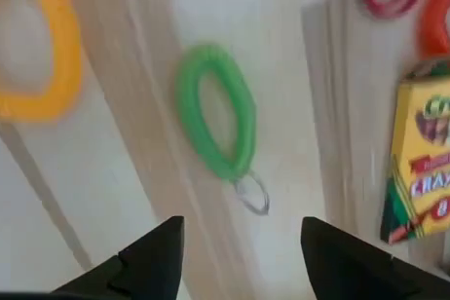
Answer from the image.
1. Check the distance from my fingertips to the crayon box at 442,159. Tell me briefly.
Roughly 0.136 meters.
